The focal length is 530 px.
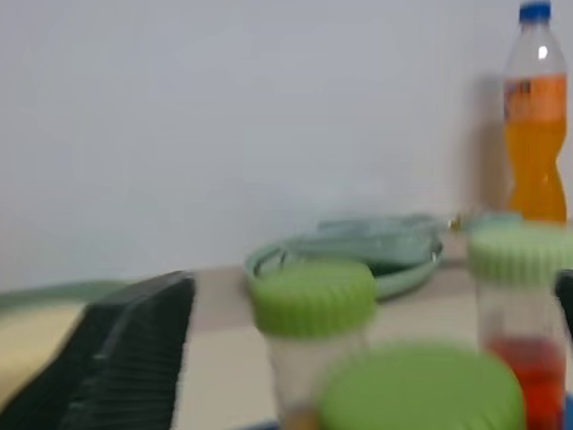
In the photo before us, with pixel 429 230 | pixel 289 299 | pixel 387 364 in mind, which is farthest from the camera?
pixel 429 230

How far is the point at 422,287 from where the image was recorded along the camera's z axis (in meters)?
0.493

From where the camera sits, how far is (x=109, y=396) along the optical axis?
0.066m

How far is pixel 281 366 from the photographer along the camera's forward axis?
138mm

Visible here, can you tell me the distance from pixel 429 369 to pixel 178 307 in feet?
0.151

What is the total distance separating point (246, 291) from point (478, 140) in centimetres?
33.6

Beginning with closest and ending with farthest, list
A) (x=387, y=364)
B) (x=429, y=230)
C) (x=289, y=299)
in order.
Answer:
(x=387, y=364)
(x=289, y=299)
(x=429, y=230)

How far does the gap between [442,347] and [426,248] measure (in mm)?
395

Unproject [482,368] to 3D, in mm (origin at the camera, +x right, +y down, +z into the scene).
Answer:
(34, 27, 88)

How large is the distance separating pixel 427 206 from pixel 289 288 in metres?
0.534

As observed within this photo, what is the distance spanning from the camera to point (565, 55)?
0.619 metres

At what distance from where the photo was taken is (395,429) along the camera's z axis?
7.5cm

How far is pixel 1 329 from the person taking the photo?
0.426 feet

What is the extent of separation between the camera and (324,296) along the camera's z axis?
0.429 feet

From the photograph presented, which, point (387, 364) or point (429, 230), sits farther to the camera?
point (429, 230)

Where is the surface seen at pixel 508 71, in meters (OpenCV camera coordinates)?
(0.238, -0.155, 0.555)

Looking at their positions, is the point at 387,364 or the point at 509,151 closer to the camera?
the point at 387,364

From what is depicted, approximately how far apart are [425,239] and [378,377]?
1.345 feet

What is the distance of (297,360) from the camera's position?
0.134 meters

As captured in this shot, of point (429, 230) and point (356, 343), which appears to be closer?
point (356, 343)

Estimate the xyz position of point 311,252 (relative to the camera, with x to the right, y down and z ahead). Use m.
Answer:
(0.024, 0.036, 0.495)

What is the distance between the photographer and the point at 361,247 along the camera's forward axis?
0.474 m
